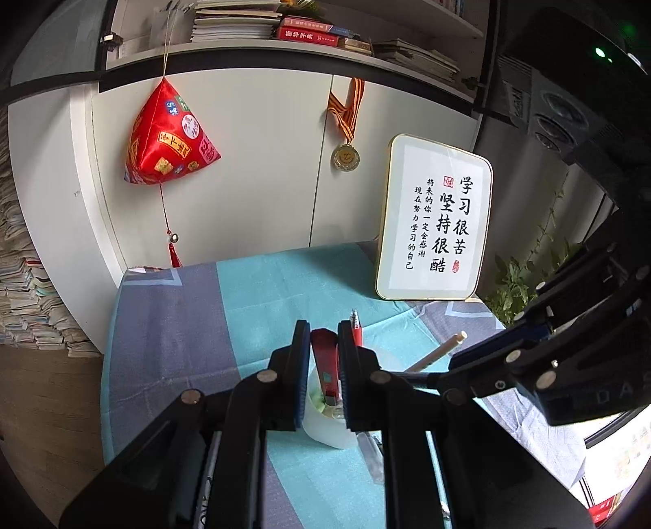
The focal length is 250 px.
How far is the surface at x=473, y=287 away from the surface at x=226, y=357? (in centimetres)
They're about 39.7cm apart.
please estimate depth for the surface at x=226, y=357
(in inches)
That's 10.0in.
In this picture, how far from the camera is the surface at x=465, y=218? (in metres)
It's roughly 0.346m from the lens.
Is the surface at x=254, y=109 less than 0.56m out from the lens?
yes
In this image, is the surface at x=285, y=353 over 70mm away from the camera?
yes
